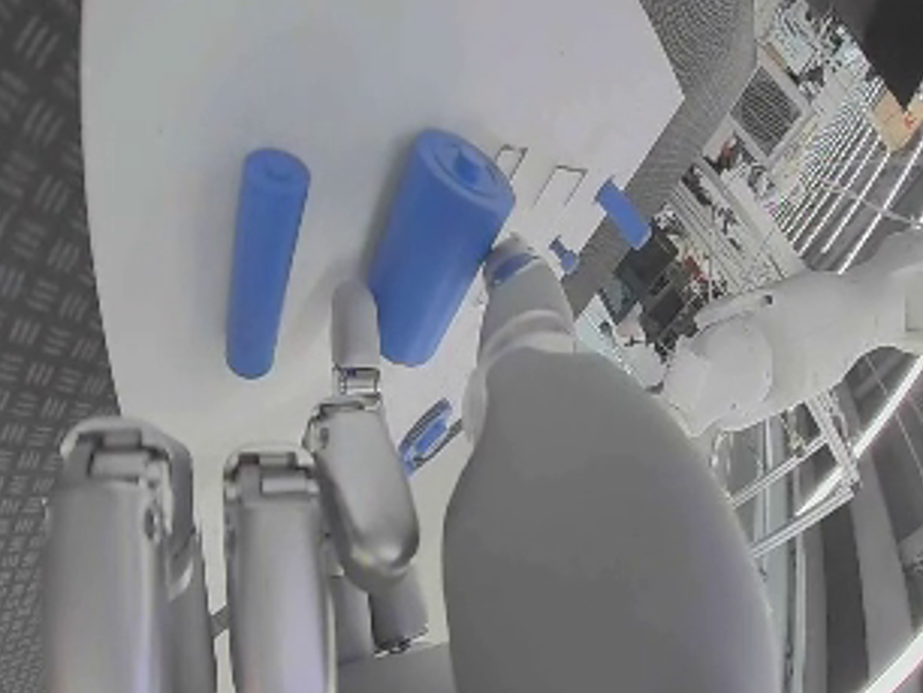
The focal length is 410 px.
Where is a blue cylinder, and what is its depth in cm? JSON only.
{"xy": [272, 185], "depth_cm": 7.0}
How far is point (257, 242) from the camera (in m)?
0.076
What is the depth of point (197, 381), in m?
0.109
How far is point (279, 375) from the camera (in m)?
0.140
